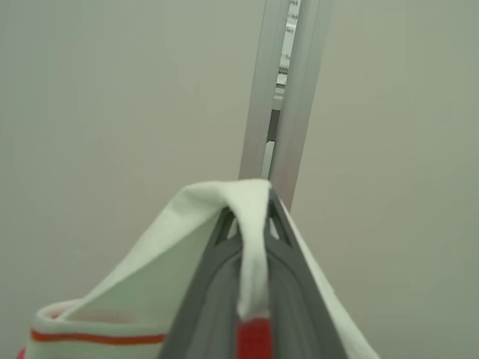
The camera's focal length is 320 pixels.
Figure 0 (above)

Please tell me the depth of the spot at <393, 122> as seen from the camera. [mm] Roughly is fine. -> ~445 millimetres
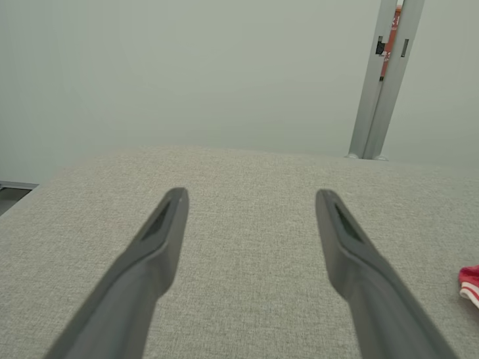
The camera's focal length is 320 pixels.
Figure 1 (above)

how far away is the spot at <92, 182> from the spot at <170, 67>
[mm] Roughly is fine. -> ~418 millimetres
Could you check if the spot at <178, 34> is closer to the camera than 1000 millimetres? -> Yes
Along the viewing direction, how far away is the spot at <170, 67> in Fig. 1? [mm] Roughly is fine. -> ~717 millimetres
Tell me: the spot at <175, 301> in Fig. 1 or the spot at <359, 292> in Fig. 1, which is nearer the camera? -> The spot at <359, 292> in Fig. 1
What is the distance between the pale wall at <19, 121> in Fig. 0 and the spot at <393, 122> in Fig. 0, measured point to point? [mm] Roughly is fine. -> ~461 millimetres
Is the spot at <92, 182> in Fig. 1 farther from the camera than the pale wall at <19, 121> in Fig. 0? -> Yes
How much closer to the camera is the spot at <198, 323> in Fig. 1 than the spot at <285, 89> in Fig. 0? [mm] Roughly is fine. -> 174 millimetres
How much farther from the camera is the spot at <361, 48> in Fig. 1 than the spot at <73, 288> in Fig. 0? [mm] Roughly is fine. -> 268 millimetres
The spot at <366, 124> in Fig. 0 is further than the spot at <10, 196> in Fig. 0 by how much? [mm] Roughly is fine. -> ~89 millimetres
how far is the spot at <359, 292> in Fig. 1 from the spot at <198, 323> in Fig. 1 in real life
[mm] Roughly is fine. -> ~171 millimetres
